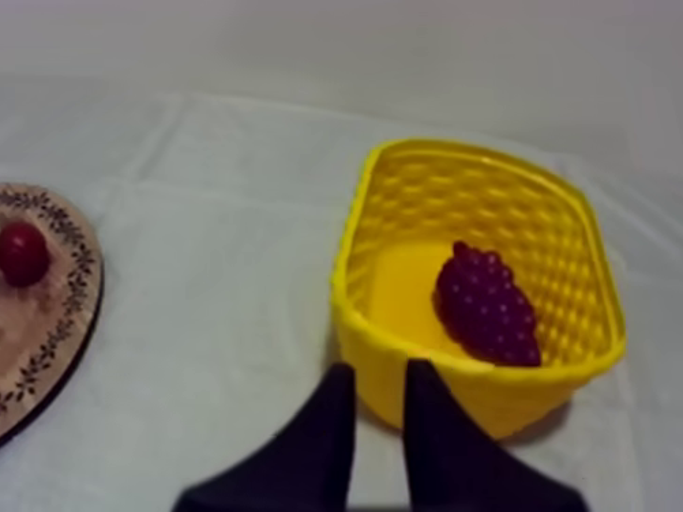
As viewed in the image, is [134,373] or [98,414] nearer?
[98,414]

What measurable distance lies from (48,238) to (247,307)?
0.641 feet

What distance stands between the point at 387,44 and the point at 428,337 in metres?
0.354

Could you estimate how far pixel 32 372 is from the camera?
323 millimetres

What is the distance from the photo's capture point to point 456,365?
0.256m

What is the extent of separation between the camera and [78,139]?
53.6 cm

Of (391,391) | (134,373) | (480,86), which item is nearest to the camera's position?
(391,391)

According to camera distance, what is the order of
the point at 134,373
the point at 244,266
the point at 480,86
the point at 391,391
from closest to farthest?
the point at 391,391 → the point at 134,373 → the point at 244,266 → the point at 480,86

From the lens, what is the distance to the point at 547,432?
344 millimetres

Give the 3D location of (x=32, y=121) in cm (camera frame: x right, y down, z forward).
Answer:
(-38.3, -16.2, 55.5)

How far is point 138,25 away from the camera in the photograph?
582mm

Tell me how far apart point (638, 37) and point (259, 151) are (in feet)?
1.513

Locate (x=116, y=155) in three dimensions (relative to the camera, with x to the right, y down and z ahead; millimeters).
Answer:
(-242, -105, 522)

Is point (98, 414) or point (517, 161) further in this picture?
point (517, 161)

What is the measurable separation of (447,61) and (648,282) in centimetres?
33.3

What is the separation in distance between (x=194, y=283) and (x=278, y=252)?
7.8 centimetres

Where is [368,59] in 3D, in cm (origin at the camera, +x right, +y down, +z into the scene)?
(2.8, -23.0, 58.7)

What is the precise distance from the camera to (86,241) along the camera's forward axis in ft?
1.360

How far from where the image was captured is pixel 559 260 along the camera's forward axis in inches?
15.53

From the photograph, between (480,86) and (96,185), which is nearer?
(96,185)

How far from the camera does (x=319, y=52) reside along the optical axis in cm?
58.7

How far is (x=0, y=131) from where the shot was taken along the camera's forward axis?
540mm

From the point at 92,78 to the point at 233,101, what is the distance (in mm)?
213
